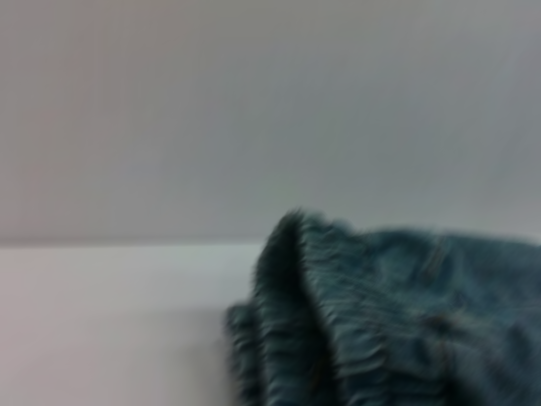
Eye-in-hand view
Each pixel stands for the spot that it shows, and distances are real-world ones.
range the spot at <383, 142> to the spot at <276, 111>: 4 inches
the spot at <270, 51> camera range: 13 inches
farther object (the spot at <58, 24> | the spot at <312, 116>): the spot at <312, 116>
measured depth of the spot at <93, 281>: 13 inches
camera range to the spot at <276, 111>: 14 inches
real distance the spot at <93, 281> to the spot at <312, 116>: 7 inches
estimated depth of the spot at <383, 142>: 16 inches
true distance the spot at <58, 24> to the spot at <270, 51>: 5 inches
